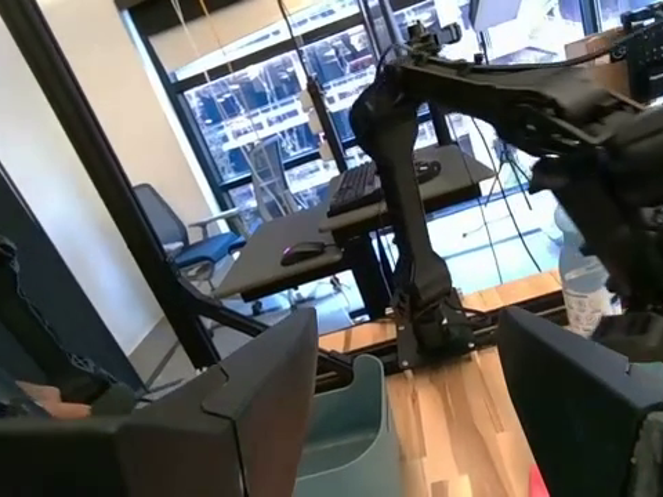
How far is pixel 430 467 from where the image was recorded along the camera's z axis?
0.530m

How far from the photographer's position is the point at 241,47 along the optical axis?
3.553 m

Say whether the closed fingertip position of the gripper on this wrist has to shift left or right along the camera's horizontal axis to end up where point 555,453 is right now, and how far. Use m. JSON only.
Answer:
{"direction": "right", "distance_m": 0.020}

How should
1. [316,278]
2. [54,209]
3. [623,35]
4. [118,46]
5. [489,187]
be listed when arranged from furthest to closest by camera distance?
[118,46]
[54,209]
[623,35]
[316,278]
[489,187]

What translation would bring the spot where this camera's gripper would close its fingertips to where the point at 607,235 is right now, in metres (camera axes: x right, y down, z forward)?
(0.202, -0.029, 0.234)

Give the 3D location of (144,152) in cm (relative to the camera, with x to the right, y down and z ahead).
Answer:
(-143.4, -74.3, 359.0)

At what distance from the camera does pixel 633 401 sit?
5.9 centimetres

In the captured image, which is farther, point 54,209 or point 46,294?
point 54,209

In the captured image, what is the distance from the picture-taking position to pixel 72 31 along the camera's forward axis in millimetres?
3336

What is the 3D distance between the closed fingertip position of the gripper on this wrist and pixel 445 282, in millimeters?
579

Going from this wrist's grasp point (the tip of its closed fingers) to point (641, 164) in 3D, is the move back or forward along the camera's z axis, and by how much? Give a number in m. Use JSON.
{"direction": "forward", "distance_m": 0.183}

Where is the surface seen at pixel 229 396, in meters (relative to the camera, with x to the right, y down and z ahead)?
(-0.014, 0.021, 0.065)

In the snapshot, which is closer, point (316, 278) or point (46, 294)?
point (316, 278)

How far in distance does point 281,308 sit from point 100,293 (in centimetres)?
122.3

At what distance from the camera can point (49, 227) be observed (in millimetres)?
2896

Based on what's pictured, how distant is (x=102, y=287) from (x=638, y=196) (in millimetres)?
3452

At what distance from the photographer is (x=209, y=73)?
11.940 feet

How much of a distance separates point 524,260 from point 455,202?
1841 mm

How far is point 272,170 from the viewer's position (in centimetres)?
317.6

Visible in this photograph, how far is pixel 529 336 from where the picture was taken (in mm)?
85

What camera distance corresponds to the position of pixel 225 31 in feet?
11.569

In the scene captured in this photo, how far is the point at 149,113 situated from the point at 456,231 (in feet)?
8.291

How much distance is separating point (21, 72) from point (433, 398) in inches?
134.22

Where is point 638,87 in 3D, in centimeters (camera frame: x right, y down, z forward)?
(143.3, -75.2, 194.9)

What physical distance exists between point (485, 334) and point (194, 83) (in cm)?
356.6

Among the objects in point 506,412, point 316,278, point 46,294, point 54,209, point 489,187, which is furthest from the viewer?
point 54,209

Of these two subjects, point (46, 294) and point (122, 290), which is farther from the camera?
point (122, 290)
